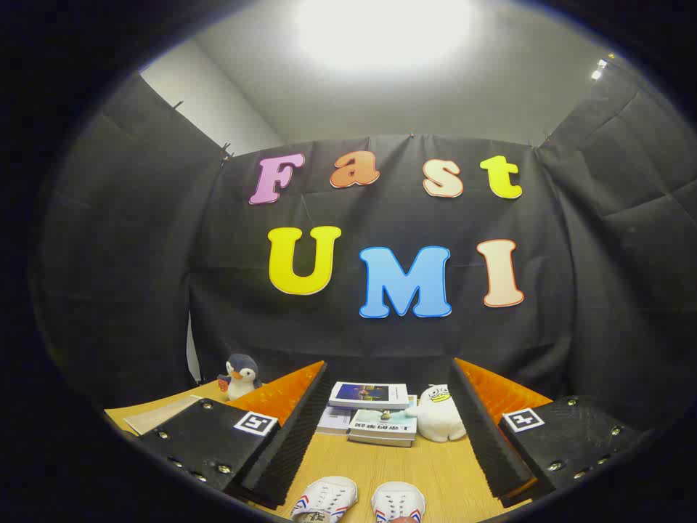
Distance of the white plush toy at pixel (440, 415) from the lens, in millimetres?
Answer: 432 mm
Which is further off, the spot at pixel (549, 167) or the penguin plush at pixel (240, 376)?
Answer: The spot at pixel (549, 167)
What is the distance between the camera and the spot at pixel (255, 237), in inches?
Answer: 43.9 in
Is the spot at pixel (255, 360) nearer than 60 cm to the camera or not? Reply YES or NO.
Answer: NO
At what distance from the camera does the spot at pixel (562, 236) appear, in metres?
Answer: 0.745 m
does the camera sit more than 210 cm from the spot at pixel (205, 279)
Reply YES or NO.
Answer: NO
